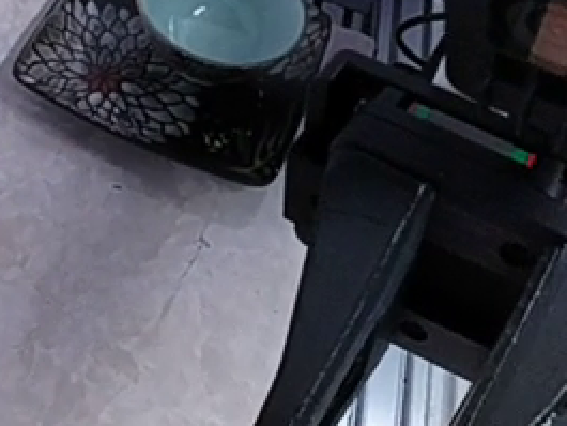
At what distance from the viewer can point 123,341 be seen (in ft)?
1.401

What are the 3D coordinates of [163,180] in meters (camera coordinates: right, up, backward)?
(-0.079, 0.020, -0.493)

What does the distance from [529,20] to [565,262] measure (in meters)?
0.054

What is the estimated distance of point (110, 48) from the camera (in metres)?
0.522

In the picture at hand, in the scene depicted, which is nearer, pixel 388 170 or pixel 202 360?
pixel 388 170

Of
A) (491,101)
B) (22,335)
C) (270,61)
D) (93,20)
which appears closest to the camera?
(491,101)

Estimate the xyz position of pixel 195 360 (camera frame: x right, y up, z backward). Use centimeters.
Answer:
(-5.1, -8.6, -43.4)

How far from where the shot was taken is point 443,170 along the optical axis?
0.473 ft

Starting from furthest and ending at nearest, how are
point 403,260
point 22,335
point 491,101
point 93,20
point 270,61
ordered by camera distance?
point 93,20 > point 270,61 > point 22,335 > point 403,260 > point 491,101

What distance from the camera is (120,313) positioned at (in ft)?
1.428

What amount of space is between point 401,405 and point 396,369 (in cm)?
2.4

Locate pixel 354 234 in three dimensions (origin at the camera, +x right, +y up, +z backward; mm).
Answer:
(13, -4, -142)

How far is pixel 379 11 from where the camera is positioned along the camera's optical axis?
65.6cm

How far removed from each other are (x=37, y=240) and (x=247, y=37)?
20.1 centimetres

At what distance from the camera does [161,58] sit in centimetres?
53.1

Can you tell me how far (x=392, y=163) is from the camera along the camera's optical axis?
146 millimetres

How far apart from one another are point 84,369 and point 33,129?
0.549 feet

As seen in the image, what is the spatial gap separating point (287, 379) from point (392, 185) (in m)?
0.042

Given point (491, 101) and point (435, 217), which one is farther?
point (435, 217)

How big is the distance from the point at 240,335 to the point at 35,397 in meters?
0.127

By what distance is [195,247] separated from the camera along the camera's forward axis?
47.4 centimetres

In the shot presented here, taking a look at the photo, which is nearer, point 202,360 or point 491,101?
point 491,101

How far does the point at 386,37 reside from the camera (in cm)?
63.6
